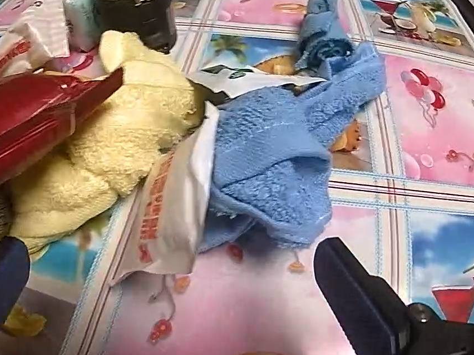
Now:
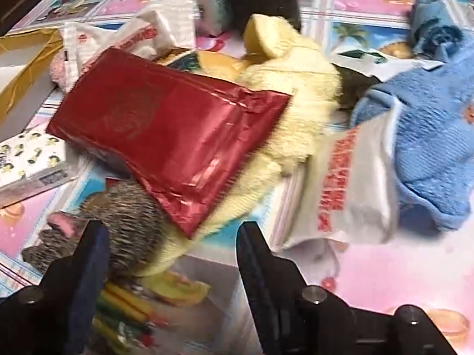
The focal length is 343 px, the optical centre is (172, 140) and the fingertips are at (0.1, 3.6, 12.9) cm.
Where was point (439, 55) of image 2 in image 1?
[323, 71]
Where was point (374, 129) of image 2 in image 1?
[187, 146]
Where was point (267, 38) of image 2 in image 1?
[113, 55]
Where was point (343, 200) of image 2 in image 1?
[156, 228]
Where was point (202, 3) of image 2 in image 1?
[69, 17]
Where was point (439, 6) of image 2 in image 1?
[329, 17]
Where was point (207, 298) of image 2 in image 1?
[42, 330]
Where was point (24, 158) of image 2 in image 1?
out of view
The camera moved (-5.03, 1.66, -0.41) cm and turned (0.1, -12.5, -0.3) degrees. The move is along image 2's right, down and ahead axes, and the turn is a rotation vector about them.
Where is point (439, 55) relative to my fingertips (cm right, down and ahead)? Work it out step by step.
Match in image 1: (323, 71)
Lens distortion: too large to triangulate
Estimated depth ≈ 18.8 cm
Right of the camera ≈ 19.5 cm
Down from the camera ≈ -6.2 cm
Offset = (right, down, depth) − fingertips = (19.5, -6.2, 18.8) − (0.1, 3.6, 12.9) = (19.4, -9.8, 5.9) cm
Between the fingers? no
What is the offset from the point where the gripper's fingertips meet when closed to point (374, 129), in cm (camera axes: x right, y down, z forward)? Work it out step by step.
Match in image 1: (187, 146)
Lens distortion: too large to triangulate
Estimated depth ≈ 13.2 cm
Right of the camera ≈ 8.9 cm
Down from the camera ≈ -0.5 cm
Offset = (right, down, depth) − fingertips = (8.9, -0.5, 13.2) − (0.1, 3.6, 12.9) = (8.8, -4.1, 0.3) cm
Between the fingers? no
